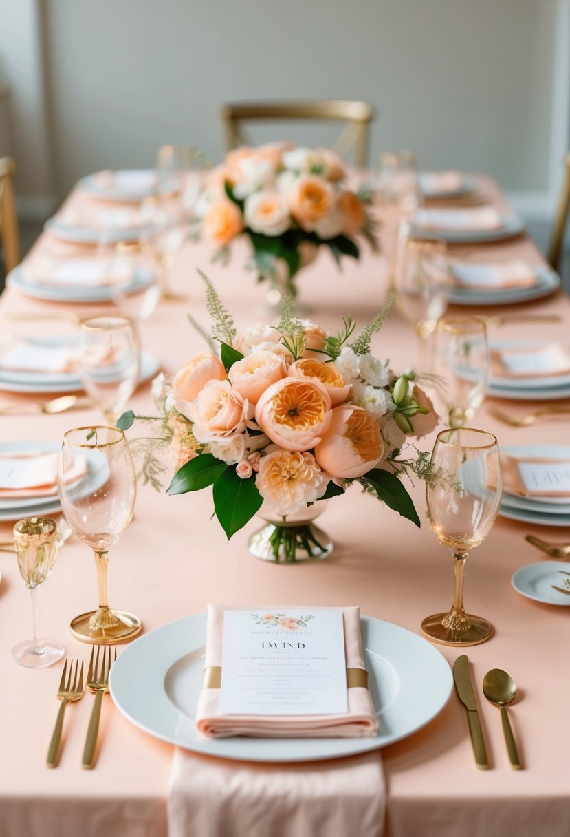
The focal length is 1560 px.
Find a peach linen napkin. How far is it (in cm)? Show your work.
Location: (287, 723)
Edge pixels: (201, 693), (371, 700)
Apparent size = sqrt((371 - 201)^2 + (700 - 693)^2) = 170 px
Actual size: about 13.5 cm
Distance = focal length * actual size / apparent size = 1560 * 13.5 / 170 = 123.9 cm
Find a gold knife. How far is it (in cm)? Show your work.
Location: (470, 709)
Edge pixels: (458, 657), (484, 769)
Apparent size = sqrt((484 - 458)^2 + (769 - 657)^2) = 115 px
Actual size: about 9.5 cm
Distance = focal length * actual size / apparent size = 1560 * 9.5 / 115 = 128.9 cm
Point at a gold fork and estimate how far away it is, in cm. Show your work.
Location: (100, 692)
Edge pixels: (87, 768), (104, 645)
Apparent size = sqrt((104 - 87)^2 + (768 - 645)^2) = 124 px
Actual size: about 10.5 cm
Distance = focal length * actual size / apparent size = 1560 * 10.5 / 124 = 132.1 cm
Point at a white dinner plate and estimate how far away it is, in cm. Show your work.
Location: (179, 679)
Edge pixels: (112, 692), (448, 692)
Apparent size = 448 - 112 = 336 px
Actual size: about 27.8 cm
Distance = focal length * actual size / apparent size = 1560 * 27.8 / 336 = 129.1 cm
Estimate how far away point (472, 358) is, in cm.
180.2
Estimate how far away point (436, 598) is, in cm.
146.1
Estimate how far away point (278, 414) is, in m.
1.365
